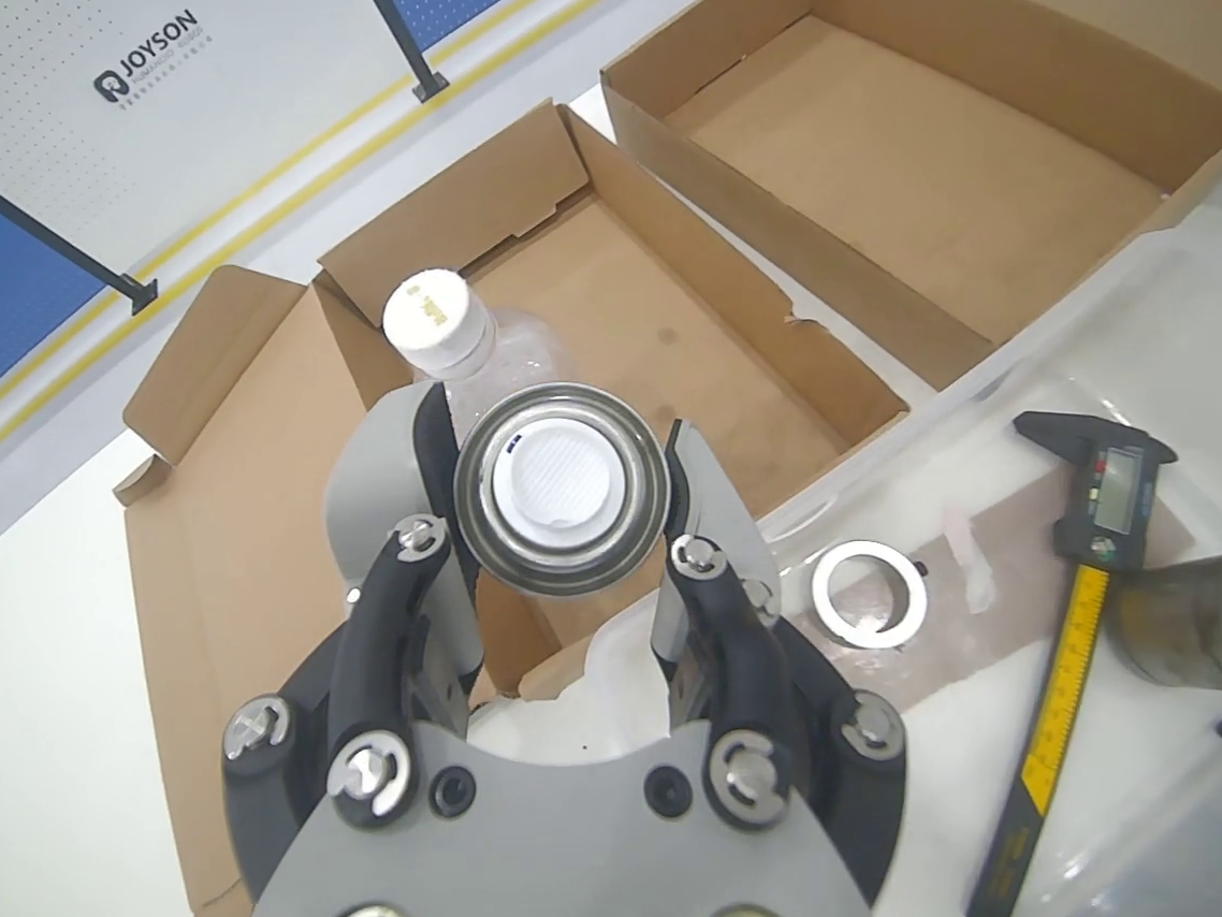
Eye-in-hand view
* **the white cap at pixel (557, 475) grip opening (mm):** 28
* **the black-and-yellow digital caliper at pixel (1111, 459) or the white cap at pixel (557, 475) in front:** white cap
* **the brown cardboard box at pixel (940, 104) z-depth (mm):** 344
